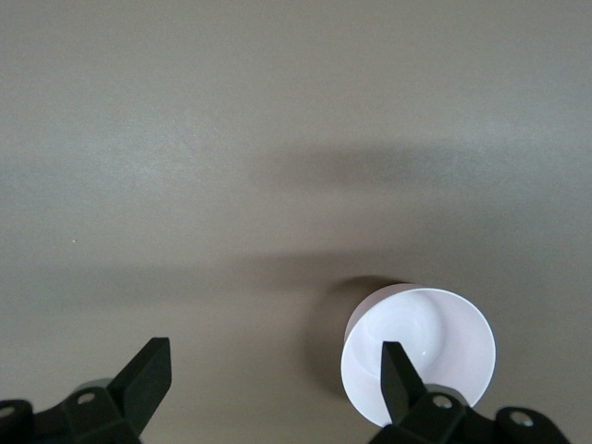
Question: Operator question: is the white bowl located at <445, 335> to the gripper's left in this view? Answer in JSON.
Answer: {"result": false}

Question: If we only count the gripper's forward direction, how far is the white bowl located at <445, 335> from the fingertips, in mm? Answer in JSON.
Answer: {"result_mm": 146}

